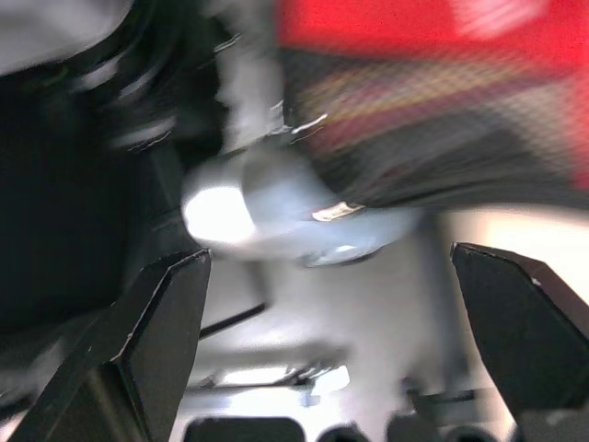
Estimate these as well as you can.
What distance separates pixel x=187, y=254 from the camera?
A. 18.4 cm
B. 9.4 cm

B

I'd like to know which is nearer the camera: pixel x=476, y=300 or pixel x=544, y=302.
A. pixel x=476, y=300
B. pixel x=544, y=302

B

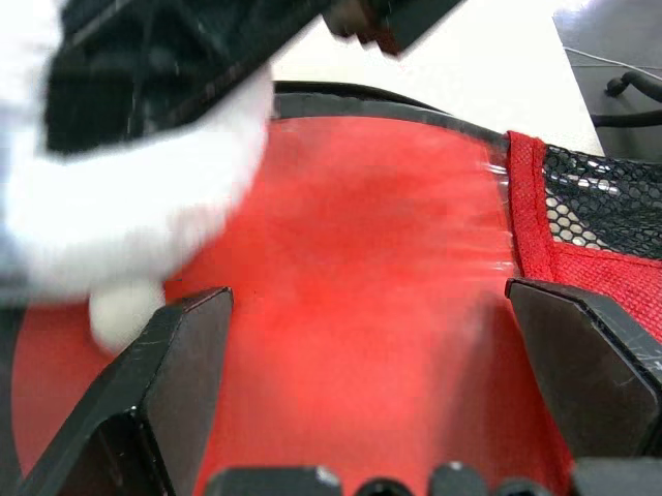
What distance separates pixel x=158, y=150 from the camera?
A. 4.9 cm
B. 7.3 cm

B

I'd like to know which is nearer the camera: pixel x=260, y=24 or pixel x=437, y=298.
A. pixel x=260, y=24
B. pixel x=437, y=298

A

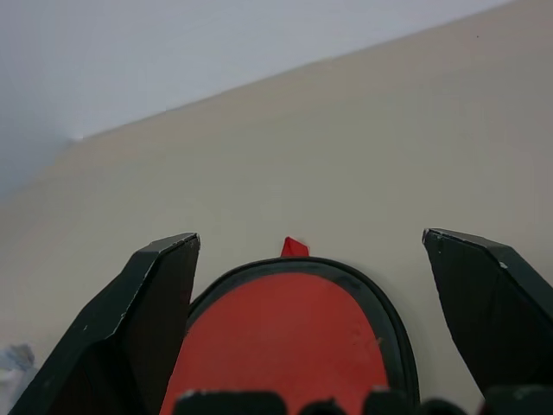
What distance separates pixel x=243, y=284 from the camera?
A. 21.5 cm
B. 39.5 cm

A

I'd like to know which is nearer the camera: pixel x=194, y=21 or pixel x=351, y=370.
A. pixel x=194, y=21
B. pixel x=351, y=370

B

